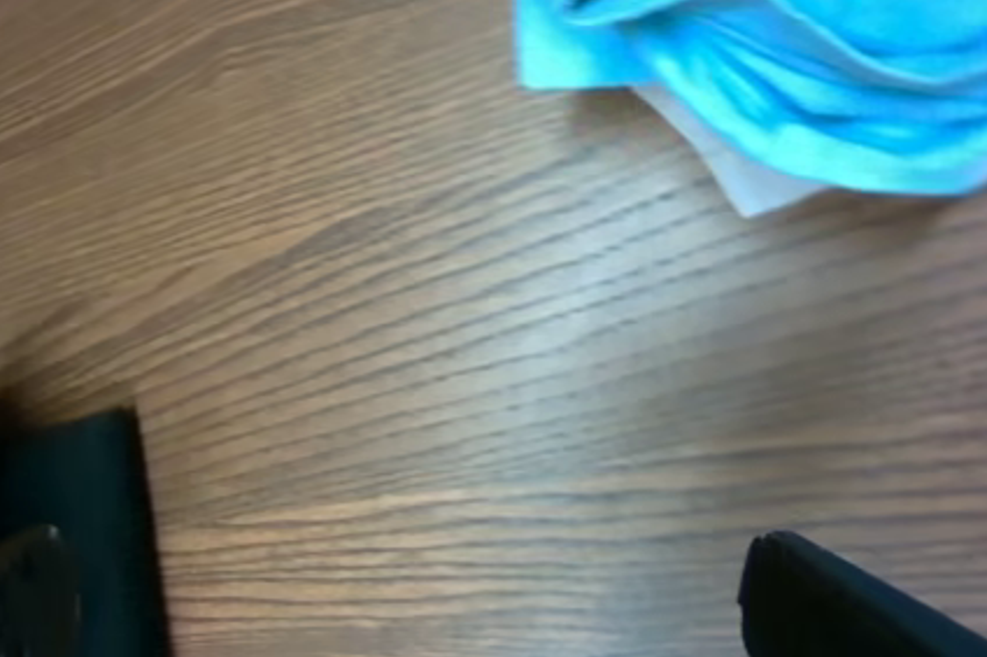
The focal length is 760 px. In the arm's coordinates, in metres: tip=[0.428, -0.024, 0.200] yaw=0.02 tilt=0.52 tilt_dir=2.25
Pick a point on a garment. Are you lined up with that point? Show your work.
Garment: at (829, 5)
Going straight down, the gripper lands at: (591, 371)
Gap right in the picture ≈ 0.062 m
Gap up in the picture ≈ 0.095 m
Picture right, in the arm's axes = (cos(yaw), sin(yaw)) = (cos(0.02), sin(0.02)) = (1.000, 0.020)
Picture up, in the arm's axes = (-sin(yaw), cos(yaw)) = (-0.020, 1.000)
Move = gap right × picture right + gap up × picture up = 0.062 × (1.000, 0.020) + 0.095 × (-0.020, 1.000) = (0.060, 0.096) m
Target = tip + move = (0.428, -0.024) + (0.060, 0.096) = (0.488, 0.072) m
Distance to move = √(0.060² + 0.096²) = 0.113 m
Lined up (within 0.02 m)? 0.113 ≥ 0.02, so no
